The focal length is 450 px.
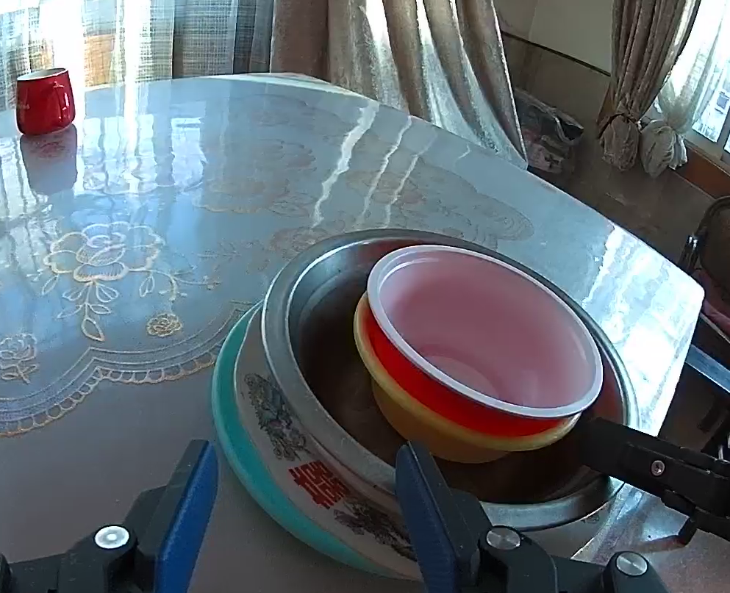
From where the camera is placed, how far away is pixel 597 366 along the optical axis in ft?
0.594

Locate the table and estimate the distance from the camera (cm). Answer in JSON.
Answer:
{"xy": [51, 295], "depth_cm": 24.6}

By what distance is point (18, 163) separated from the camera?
400 millimetres

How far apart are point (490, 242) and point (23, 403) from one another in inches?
16.00

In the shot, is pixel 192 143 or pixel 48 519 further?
pixel 192 143

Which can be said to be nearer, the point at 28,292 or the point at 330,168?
the point at 28,292

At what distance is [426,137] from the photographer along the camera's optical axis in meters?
0.710

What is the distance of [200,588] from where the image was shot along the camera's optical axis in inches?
5.52

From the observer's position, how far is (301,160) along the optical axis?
0.505 metres

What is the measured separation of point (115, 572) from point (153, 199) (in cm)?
37.2

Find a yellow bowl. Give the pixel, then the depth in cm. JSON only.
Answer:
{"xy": [418, 413], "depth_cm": 16.2}

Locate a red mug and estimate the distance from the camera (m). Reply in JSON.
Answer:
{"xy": [45, 101], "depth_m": 0.446}

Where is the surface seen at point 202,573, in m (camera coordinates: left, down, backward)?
(0.062, 0.109, -0.145)

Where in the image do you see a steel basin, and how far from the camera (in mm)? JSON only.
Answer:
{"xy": [308, 325], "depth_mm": 202}

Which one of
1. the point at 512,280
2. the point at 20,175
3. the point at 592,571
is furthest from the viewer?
the point at 20,175

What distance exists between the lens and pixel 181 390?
0.216 m

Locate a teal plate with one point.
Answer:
(227,405)

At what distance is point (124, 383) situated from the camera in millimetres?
210

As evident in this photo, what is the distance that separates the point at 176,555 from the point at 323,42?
50.14 inches

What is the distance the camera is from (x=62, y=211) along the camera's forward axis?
1.085 ft

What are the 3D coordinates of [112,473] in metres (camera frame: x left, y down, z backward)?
(0.111, 0.079, -0.168)

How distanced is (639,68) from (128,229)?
88.10 inches
